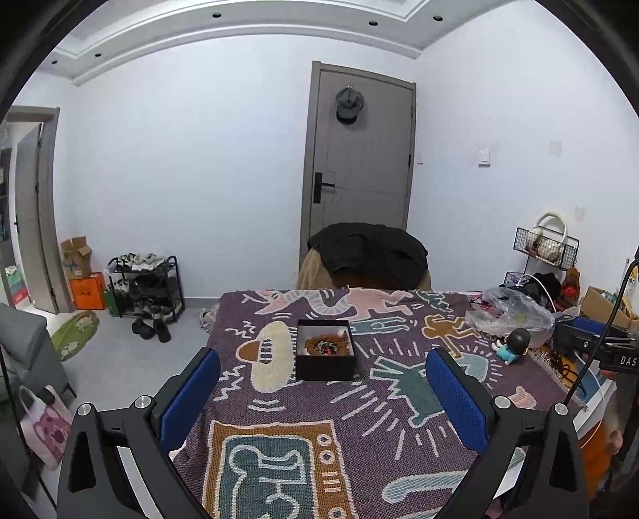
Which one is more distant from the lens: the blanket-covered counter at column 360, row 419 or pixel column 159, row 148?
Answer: pixel column 159, row 148
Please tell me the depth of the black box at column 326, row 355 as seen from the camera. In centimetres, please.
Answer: Looks like 39.1 centimetres.
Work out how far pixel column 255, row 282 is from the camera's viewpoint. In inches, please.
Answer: About 77.8 inches from the camera.
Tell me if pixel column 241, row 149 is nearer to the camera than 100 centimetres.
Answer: no
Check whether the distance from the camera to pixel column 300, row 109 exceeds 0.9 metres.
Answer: yes
